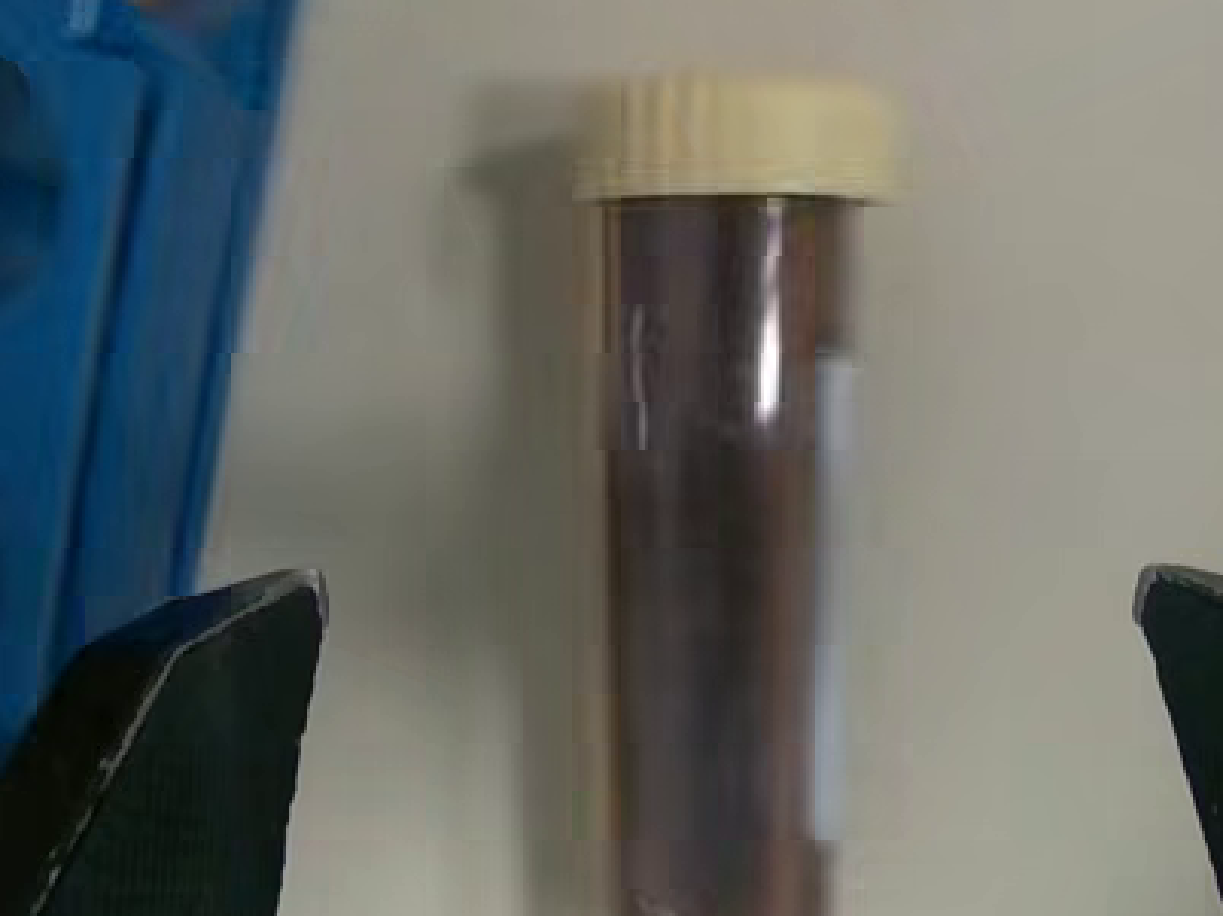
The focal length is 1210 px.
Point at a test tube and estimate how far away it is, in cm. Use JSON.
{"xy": [725, 187], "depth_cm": 12.8}
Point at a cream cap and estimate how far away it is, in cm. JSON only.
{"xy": [692, 132], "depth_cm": 12.7}
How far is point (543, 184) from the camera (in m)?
0.15
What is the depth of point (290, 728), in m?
0.09
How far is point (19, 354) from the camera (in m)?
0.11
